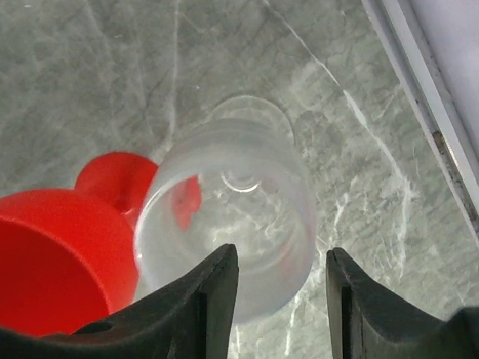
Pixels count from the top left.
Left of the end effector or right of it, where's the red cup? Left.
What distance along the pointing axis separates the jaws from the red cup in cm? About 2.2cm.
